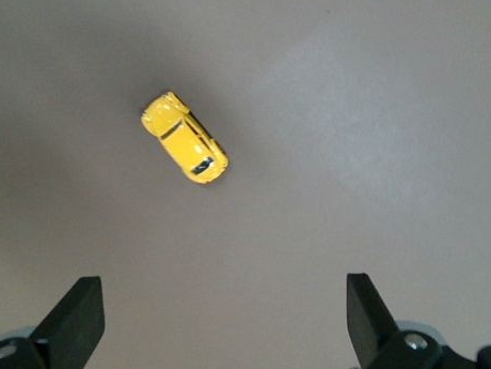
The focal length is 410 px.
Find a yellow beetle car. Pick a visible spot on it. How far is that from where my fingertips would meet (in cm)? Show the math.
Where the fingertips would meet: at (226, 279), depth ≈ 16.4 cm
Yellow beetle car: at (169, 119), depth ≈ 41.9 cm
Forward = object depth - fingertip depth = 41.9 - 16.4 = 25.5 cm
Right of the fingertips ≈ -7.5 cm
Down from the fingertips ≈ -7.0 cm
Total distance = sqrt(forward^2 + right^2 + down^2) = sqrt(25.5^2 + (-7.5)^2 + (-7.0)^2) = 27.5 cm
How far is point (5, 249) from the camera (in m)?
0.494
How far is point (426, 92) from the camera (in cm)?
45.3
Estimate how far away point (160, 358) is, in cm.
49.7
